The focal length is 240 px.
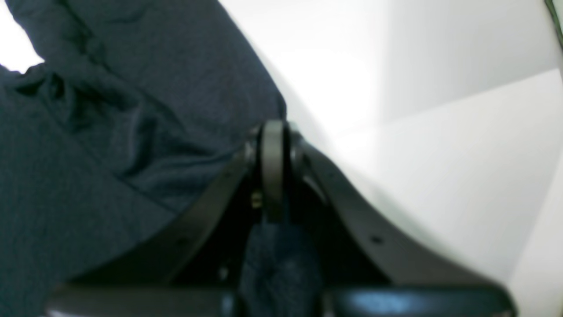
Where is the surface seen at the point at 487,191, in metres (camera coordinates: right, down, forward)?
(0.138, 0.022, 0.161)

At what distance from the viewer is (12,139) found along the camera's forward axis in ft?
0.496

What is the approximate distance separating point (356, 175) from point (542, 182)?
0.430 feet

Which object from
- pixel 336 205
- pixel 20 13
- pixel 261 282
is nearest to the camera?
pixel 336 205

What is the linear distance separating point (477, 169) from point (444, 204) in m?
0.034

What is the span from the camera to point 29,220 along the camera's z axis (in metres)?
0.146

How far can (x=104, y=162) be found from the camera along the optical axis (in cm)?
15.1

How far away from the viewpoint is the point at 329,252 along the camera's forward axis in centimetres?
7.5

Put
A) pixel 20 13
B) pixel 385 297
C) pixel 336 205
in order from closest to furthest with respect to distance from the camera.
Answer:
pixel 385 297 < pixel 336 205 < pixel 20 13

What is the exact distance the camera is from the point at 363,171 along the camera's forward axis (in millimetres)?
159

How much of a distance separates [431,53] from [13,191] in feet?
0.963

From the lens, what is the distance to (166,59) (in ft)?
0.534

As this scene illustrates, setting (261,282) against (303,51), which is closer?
(261,282)

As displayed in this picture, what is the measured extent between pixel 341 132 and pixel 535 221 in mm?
143

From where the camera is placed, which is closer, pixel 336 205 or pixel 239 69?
pixel 336 205

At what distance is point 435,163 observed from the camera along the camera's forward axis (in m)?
0.162

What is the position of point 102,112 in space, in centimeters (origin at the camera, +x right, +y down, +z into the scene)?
(-11.7, -3.1, 15.7)

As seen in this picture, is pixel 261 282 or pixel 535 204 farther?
pixel 535 204

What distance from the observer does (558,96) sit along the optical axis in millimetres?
172

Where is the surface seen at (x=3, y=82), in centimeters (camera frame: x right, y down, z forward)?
(-18.2, -5.0, 15.3)

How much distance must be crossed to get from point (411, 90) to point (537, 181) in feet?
0.349

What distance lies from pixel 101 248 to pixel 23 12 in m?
0.169

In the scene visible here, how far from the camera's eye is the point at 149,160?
0.151 metres
